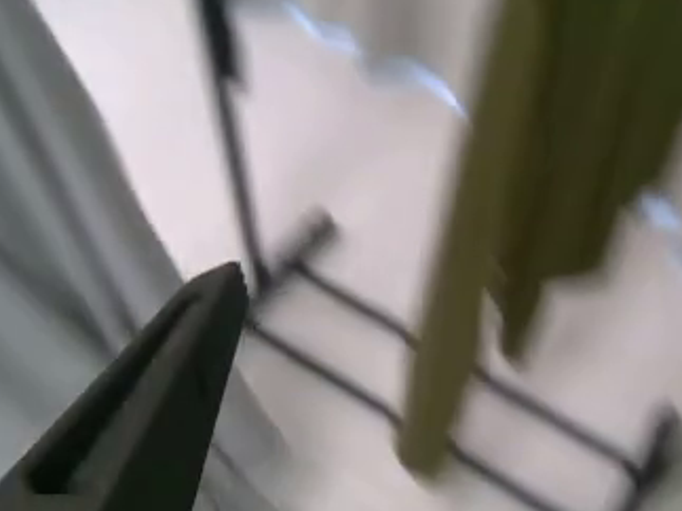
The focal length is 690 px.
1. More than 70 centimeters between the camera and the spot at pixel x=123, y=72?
Yep
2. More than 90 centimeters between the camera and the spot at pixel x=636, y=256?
Yep
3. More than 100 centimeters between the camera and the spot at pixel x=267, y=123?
Yep
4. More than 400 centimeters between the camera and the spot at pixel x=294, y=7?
Nope
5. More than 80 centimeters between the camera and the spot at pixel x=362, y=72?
Yep
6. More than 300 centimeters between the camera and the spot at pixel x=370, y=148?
Nope
